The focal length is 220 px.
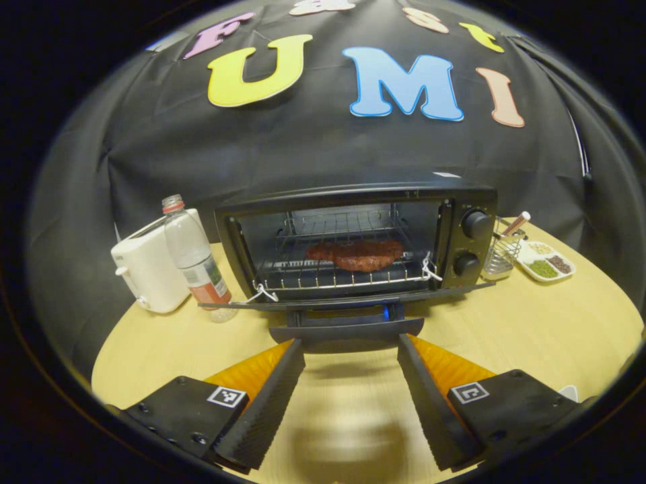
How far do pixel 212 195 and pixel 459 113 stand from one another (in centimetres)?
82.8

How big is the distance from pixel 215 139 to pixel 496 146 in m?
0.899

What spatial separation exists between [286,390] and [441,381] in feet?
0.269

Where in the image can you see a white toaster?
[146, 268]

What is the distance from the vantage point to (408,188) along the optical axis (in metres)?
0.221

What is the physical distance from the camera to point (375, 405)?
0.531ft

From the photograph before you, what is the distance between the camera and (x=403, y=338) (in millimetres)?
128

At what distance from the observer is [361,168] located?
1.865 feet

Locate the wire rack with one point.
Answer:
[338,275]

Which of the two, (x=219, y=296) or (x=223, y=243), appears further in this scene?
(x=219, y=296)

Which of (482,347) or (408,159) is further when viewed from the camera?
(408,159)

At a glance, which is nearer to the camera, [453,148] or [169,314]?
[169,314]

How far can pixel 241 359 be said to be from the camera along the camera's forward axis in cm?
24.8

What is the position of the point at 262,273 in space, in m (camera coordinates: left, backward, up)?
(0.096, -0.328, -0.057)

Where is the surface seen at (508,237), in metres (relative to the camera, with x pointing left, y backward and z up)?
(-0.306, -0.259, 0.010)

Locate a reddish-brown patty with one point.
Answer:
(354, 255)

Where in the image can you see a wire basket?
[503, 255]

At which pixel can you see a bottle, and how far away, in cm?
(192, 255), 27.2 cm

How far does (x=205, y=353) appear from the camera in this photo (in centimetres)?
25.7

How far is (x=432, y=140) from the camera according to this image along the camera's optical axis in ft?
1.662

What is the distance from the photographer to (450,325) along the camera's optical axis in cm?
24.8

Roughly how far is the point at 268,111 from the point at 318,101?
142 mm
